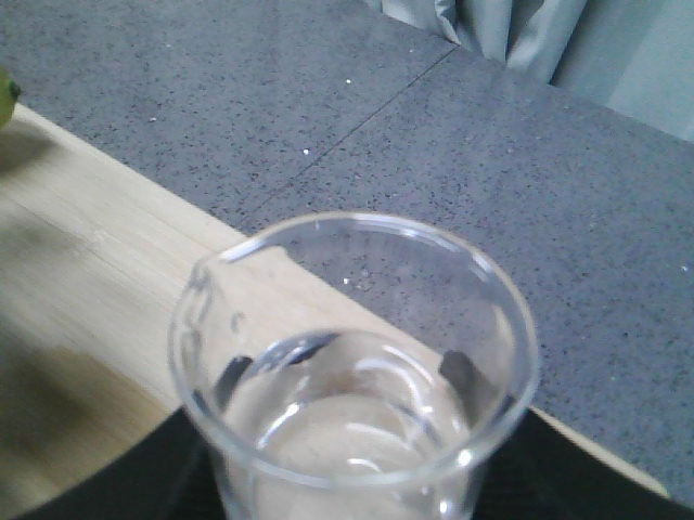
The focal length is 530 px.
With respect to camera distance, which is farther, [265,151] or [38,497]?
[265,151]

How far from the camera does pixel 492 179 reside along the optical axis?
34.1 centimetres

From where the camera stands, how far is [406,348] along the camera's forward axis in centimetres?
10.0

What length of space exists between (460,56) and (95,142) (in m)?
0.305

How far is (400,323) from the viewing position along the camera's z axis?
123 mm

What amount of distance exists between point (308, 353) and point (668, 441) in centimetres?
20.4

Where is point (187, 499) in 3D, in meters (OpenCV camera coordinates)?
(-0.022, 0.033, 0.071)

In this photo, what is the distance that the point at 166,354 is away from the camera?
7.62 inches

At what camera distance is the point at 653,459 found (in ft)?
0.728

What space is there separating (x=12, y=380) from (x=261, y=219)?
0.439ft

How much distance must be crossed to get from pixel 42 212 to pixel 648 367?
28.5cm

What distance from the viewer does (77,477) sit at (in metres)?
0.161

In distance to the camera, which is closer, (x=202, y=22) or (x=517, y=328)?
(x=517, y=328)

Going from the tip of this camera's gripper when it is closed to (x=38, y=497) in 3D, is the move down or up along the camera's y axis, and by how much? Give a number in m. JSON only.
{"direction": "down", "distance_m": 0.041}

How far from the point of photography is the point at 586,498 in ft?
0.211

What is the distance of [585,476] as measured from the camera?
7.0 centimetres

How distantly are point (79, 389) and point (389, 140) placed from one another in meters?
0.239

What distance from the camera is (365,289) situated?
0.406ft

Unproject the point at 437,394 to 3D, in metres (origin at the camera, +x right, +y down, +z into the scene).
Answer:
(0.015, 0.025, 0.091)

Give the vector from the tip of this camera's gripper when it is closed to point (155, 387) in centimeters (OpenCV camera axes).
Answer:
(-6.8, 1.6, 6.7)

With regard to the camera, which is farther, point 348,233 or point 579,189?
point 579,189

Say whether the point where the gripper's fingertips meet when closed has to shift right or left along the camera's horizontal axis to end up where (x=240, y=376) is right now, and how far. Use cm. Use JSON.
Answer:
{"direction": "left", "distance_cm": 2.2}

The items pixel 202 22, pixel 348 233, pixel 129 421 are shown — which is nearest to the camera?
pixel 348 233

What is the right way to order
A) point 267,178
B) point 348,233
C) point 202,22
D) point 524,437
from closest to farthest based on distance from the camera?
1. point 524,437
2. point 348,233
3. point 267,178
4. point 202,22

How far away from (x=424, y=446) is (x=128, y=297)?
0.158 metres

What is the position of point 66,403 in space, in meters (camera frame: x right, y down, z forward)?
(-0.093, 0.051, 0.176)

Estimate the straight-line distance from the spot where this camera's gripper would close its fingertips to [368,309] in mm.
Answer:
19
